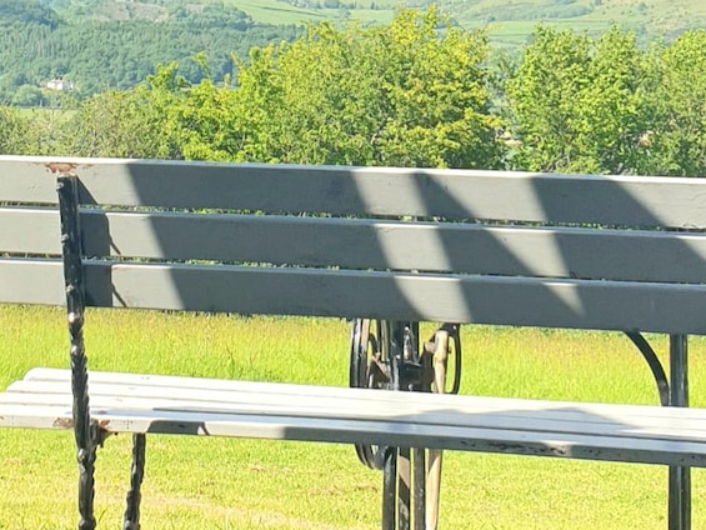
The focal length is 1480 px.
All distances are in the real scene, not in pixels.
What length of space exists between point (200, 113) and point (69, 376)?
449cm

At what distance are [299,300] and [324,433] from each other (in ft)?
0.64

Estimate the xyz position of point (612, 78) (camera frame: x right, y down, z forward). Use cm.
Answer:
(113, -81, 641)

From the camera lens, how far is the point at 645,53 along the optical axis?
649 cm

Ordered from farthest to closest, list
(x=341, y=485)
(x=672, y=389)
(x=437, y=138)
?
(x=437, y=138) > (x=341, y=485) > (x=672, y=389)

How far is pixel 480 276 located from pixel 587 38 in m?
4.83

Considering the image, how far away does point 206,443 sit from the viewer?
4.93 m

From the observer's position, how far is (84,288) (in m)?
2.09

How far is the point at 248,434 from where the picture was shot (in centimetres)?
199

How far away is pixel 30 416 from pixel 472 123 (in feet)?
14.6

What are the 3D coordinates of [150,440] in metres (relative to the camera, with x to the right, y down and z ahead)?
(-0.66, 0.57, 4.85)

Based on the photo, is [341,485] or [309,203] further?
[341,485]

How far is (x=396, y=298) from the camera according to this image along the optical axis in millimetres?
2028

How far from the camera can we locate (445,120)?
6.26 meters

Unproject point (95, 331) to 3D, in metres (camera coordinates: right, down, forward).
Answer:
(-0.93, 0.24, 5.38)

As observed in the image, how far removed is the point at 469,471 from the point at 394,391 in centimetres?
243

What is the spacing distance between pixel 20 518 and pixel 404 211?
2.67 meters

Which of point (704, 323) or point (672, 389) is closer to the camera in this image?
point (704, 323)

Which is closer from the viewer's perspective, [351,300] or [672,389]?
[351,300]

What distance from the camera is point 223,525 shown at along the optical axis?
402 cm

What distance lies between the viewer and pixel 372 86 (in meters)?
6.56

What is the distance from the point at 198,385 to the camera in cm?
222

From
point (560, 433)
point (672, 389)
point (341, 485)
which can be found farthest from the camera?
point (341, 485)
